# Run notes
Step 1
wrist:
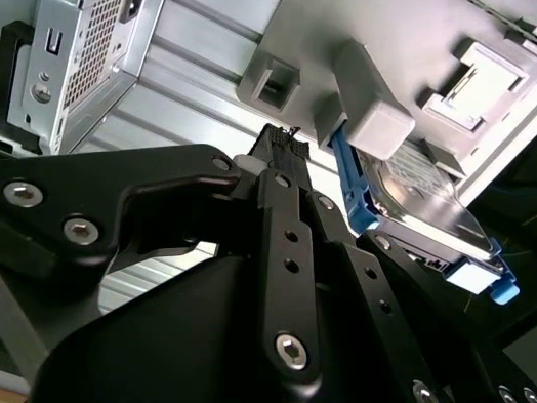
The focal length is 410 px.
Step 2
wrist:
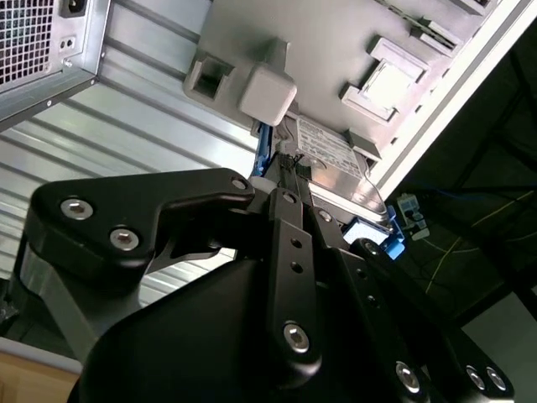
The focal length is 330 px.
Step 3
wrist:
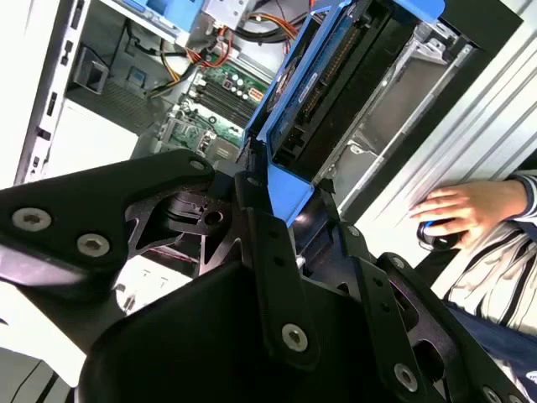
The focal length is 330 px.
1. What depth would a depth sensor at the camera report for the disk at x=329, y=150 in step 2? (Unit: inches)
11.1 inches
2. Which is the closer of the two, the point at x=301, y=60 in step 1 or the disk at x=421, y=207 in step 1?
the disk at x=421, y=207 in step 1
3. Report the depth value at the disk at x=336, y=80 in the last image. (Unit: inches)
5.2 inches
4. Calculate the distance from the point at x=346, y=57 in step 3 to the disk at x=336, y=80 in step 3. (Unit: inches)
0.4 inches
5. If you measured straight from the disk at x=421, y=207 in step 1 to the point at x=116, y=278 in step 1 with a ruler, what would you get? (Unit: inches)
14.8 inches
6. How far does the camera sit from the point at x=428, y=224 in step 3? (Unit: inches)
21.6 inches
